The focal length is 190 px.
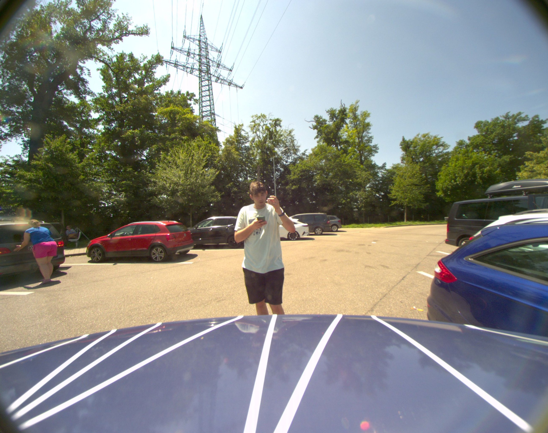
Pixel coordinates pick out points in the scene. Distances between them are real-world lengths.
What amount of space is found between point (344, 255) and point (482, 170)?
28.1 metres

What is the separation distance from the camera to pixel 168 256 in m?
6.87

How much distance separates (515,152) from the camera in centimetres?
4359

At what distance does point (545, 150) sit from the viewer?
1408cm

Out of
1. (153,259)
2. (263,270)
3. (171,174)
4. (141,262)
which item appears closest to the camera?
(263,270)

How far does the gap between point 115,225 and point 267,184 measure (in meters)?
19.0

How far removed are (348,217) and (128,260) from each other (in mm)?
32013

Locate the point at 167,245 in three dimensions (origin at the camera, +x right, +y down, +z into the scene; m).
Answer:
(-3.76, 0.92, 6.75)

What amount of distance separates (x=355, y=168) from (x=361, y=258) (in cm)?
2633

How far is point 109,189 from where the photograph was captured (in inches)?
836

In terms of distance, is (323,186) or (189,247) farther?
(323,186)

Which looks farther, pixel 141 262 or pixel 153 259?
pixel 141 262

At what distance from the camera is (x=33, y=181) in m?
11.2

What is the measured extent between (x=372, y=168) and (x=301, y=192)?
16.7 m

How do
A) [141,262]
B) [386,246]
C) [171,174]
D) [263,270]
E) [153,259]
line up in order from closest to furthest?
[263,270] < [153,259] < [141,262] < [386,246] < [171,174]

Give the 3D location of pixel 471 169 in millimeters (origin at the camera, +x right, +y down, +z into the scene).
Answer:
(24928, -6259, 24368)

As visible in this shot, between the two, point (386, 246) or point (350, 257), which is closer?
point (350, 257)

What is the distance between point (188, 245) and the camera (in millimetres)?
7661

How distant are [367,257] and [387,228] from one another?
51.9 feet

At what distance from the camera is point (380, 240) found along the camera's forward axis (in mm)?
11616

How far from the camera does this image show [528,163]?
48.2ft

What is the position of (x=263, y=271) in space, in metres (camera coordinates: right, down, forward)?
(-0.11, 0.54, 1.99)

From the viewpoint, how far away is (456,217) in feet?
22.2
